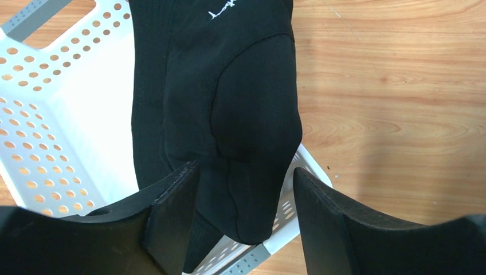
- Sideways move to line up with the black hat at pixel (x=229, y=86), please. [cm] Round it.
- The horizontal offset in the image from the tool tip to the black hat at pixel (x=229, y=86) is 1 centimetre left.
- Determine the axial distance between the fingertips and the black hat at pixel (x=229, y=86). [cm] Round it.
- For the fingertips to be even with the black hat at pixel (x=229, y=86), the arm must advance 2 centimetres.
